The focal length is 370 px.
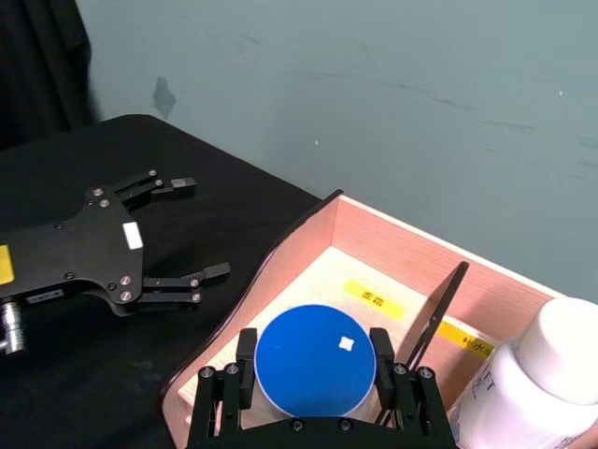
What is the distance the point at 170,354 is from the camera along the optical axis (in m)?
0.327

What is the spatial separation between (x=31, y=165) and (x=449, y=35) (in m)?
0.592

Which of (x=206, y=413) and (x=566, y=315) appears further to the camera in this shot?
(x=566, y=315)

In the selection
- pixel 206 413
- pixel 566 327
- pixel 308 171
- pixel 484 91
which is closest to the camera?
pixel 206 413

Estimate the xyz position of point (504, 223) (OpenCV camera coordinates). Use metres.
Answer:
(0.223, -0.002, 0.394)

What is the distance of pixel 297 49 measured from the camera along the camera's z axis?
449 millimetres

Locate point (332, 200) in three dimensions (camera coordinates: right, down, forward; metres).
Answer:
(0.028, -0.019, 0.290)

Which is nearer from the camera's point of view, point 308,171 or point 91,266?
point 91,266

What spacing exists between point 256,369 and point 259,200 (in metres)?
0.397

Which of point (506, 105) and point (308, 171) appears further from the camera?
point (308, 171)

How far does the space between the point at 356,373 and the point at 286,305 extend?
0.463 feet

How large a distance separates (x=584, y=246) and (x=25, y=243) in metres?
0.465

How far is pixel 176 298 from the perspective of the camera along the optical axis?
23.5 cm

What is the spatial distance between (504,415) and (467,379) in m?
0.074

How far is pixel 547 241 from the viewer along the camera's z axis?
0.375 m

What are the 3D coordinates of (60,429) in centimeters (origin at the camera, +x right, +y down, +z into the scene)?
(-17.7, 15.4, 27.3)

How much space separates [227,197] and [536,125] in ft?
1.221

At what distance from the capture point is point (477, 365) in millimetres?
224

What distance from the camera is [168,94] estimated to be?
65.4cm

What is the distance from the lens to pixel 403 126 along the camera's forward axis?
41.3cm

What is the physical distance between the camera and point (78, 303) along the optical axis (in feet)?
1.187

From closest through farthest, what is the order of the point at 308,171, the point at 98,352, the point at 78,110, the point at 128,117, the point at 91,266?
the point at 91,266
the point at 98,352
the point at 308,171
the point at 128,117
the point at 78,110

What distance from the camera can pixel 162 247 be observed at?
43.5 centimetres
